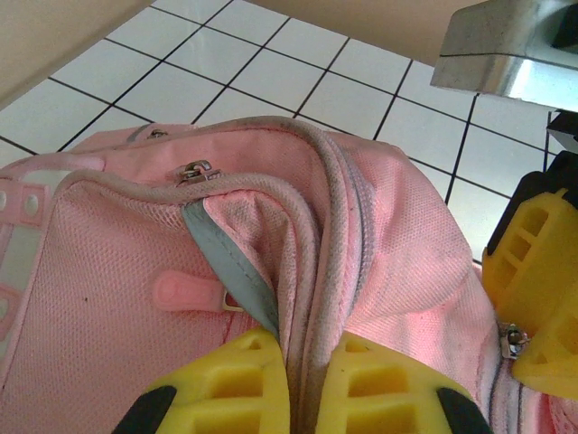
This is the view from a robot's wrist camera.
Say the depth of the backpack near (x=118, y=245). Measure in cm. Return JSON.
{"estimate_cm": 12.3}
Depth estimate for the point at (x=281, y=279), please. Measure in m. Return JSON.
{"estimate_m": 0.087}
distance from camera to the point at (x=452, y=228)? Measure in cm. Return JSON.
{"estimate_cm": 11.5}
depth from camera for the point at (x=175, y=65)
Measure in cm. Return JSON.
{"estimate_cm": 47.5}
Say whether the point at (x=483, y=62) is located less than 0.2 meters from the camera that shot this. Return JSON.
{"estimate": true}
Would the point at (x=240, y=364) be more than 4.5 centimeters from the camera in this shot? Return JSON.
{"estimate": true}
